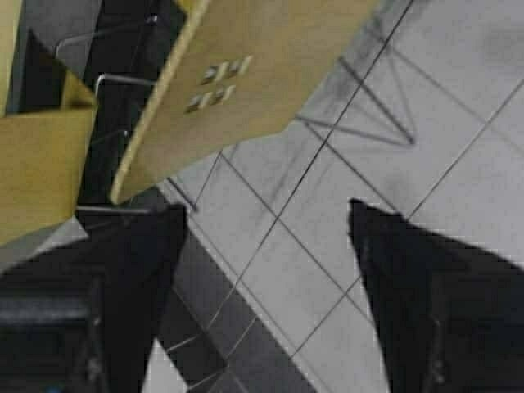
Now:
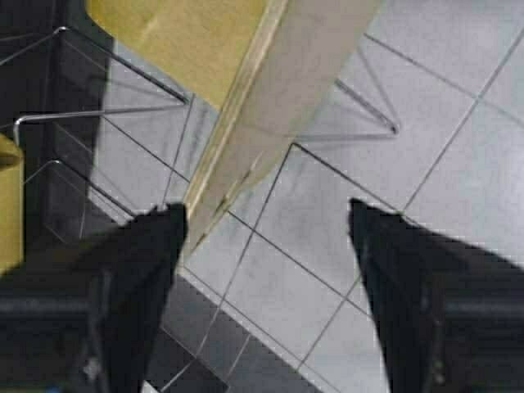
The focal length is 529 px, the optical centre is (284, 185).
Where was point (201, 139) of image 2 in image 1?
hidden
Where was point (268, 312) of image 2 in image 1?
[276, 297]
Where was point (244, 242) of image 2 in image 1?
[267, 228]
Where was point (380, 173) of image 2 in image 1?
[394, 180]
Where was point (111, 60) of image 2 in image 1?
hidden
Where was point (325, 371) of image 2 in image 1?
[315, 362]
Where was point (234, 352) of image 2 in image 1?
[239, 332]
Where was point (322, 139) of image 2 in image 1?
[349, 142]
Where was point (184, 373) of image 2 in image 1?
[191, 343]
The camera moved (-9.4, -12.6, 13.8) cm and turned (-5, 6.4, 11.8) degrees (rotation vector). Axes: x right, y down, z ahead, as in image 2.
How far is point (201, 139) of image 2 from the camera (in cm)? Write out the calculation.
In image 1: hidden, so can't triangulate
Depth by eye ≈ 125.8 cm
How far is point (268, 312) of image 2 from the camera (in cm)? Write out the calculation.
In image 1: (276, 297)
Lens distortion: small
Corrected for the turn = (276, 297) rotated by (5, -6.4, -11.8) degrees = (236, 256)
Parallax in y = 256 - 312 = -56 px
Pixels from centre = 256 - 185 = 71 px
Depth = (focal length · move down - pixels from centre · move ahead) / parallax = (529 · (-12.6) - 71 · 13.8) / (-56) = (-6665.4 - 979.8) / (-56) = -7645.2 / (-56) = 136.5 cm
